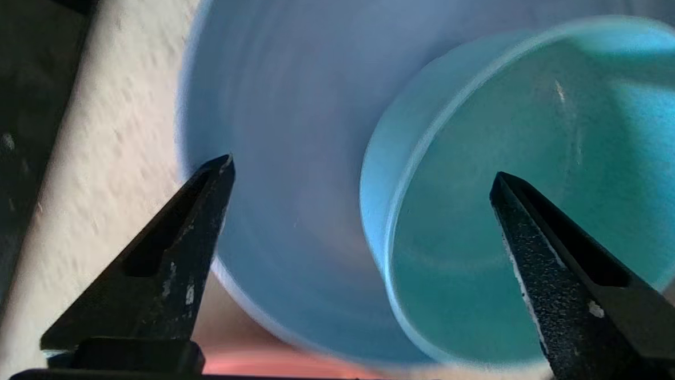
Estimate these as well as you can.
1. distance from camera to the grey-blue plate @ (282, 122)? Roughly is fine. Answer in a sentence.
The range from the camera to the grey-blue plate @ (282, 122) is 16 centimeters.
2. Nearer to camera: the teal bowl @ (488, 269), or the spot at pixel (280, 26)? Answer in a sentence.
Weighing the teal bowl @ (488, 269) against the spot at pixel (280, 26) for camera distance, the nearer is the spot at pixel (280, 26).
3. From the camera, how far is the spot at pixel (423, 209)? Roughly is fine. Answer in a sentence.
In this image, the depth of the spot at pixel (423, 209) is roughly 17 centimeters.
